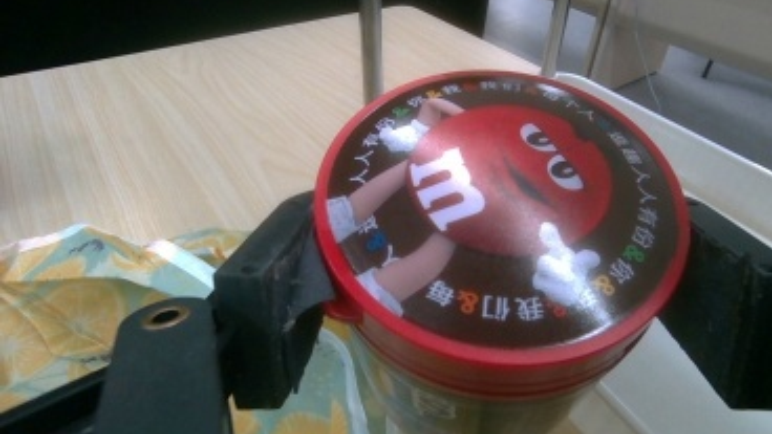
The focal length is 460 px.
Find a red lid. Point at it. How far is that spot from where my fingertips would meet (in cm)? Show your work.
Where the fingertips would meet: pixel (480, 210), depth ≈ 11.2 cm
Red lid: pixel (502, 204), depth ≈ 7.9 cm
Ahead = object depth − fingertip depth = 7.9 − 11.2 = -3.3 cm
Right of the fingertips ≈ 0.1 cm
Down from the fingertips ≈ -0.3 cm
Straight-line distance = √(ahead² + right² + down²) = √((-3.3)² + 0.1² + (-0.3)²) = 3.3 cm
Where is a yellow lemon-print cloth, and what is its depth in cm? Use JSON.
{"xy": [82, 277], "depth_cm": 20.3}
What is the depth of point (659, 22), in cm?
154.2
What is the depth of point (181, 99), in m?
0.453
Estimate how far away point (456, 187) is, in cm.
8.1
